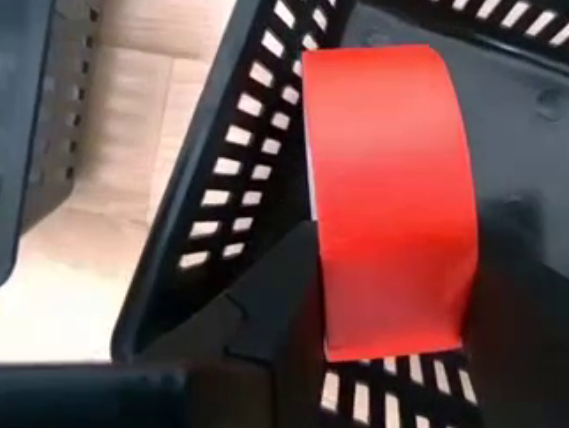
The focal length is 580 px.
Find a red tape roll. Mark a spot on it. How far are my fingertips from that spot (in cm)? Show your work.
Where the fingertips would meet: at (397, 252), depth: about 10.9 cm
Red tape roll: at (389, 154), depth: about 9.1 cm
Ahead = object depth - fingertip depth = 9.1 - 10.9 = -1.8 cm
Right of the fingertips: about -0.3 cm
Down from the fingertips: about -1.8 cm
Distance = sqrt(ahead^2 + right^2 + down^2) = sqrt((-1.8)^2 + (-0.3)^2 + (-1.8)^2) = 2.6 cm
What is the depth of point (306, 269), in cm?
8.3
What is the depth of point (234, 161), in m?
0.13
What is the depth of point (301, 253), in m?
0.09
